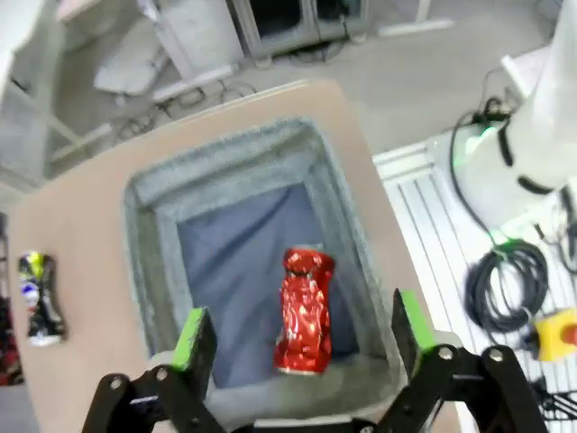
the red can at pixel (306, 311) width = 0.046 meters
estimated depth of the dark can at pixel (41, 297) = 0.344 meters
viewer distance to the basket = 0.337 meters
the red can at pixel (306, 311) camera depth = 0.301 meters
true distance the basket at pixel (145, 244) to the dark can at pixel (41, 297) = 0.194 meters
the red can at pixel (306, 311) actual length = 0.120 meters
